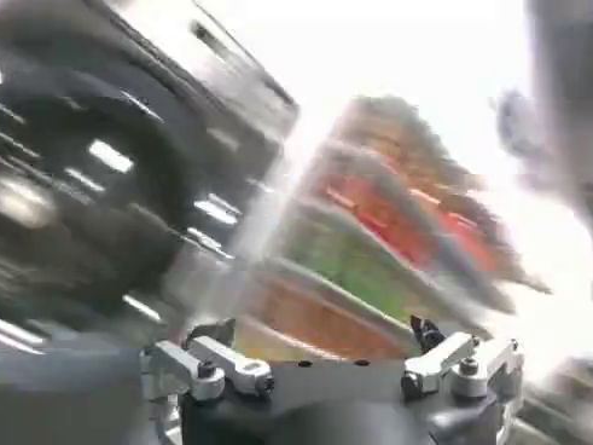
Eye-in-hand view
From the camera, how far is the spot at pixel (143, 306)? Roughly is fine.
~785 mm
What's the depth to the spot at pixel (155, 74)? Roughly is fine.
~714 mm
If I'm looking through this camera, how far away is the spot at pixel (93, 301)? Roughly is fine.
~726 mm
distance the spot at pixel (111, 188) and the spot at pixel (88, 256)
Roughly is fine.
~131 mm
What is the distance between the camera and the spot at pixel (265, 121)? Roughly is fine.
~896 mm
